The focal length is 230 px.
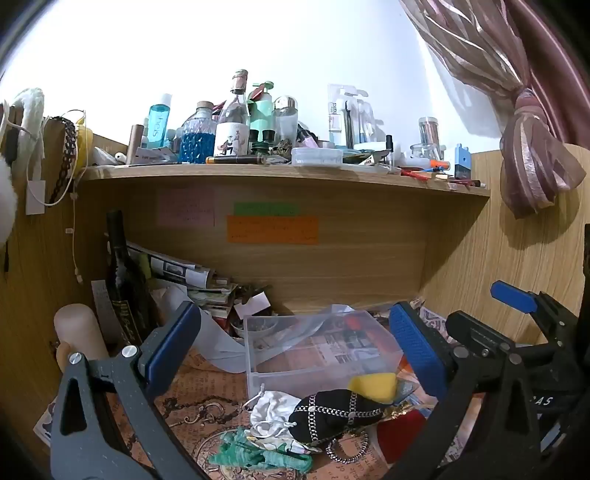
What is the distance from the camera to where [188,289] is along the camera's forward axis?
382 mm

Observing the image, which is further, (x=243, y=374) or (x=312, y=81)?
(x=312, y=81)

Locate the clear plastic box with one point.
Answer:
[313,350]

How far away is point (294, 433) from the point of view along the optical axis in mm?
184

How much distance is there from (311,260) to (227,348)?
272mm

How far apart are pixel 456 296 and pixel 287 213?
449 mm

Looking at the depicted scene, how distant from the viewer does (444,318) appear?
459 mm

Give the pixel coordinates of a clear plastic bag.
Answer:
[295, 328]

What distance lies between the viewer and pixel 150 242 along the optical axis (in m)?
0.463

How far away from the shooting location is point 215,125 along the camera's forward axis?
30.3 centimetres

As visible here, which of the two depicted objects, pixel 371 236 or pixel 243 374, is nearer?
pixel 243 374

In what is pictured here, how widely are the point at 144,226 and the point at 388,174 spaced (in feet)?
1.713

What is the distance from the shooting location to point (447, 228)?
0.470 metres

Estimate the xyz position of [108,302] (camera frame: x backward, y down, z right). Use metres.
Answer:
(-0.285, 0.111, -0.326)

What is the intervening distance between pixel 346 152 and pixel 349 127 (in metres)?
0.179

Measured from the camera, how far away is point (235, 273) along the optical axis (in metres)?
0.508

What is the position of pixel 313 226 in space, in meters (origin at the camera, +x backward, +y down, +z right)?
(-0.514, -0.029, 0.041)

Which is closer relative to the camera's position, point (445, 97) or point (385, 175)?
point (385, 175)

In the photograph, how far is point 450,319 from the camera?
0.116 m

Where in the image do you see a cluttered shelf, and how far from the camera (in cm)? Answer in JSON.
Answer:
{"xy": [280, 173], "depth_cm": 27.7}
